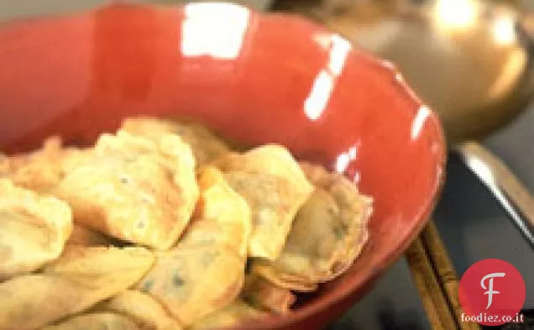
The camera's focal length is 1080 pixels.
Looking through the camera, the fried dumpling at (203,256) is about 0.539 m away.
